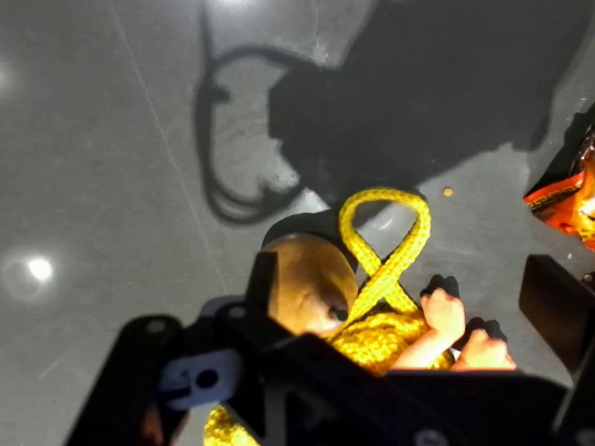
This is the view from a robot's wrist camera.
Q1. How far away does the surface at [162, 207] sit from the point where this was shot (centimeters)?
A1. 32.7cm

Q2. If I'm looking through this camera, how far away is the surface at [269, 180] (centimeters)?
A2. 31.0cm

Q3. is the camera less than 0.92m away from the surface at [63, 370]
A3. yes

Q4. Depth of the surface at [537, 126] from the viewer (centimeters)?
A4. 27.6cm

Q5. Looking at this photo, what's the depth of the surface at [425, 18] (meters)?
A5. 0.269m

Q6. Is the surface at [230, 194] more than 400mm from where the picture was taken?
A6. no

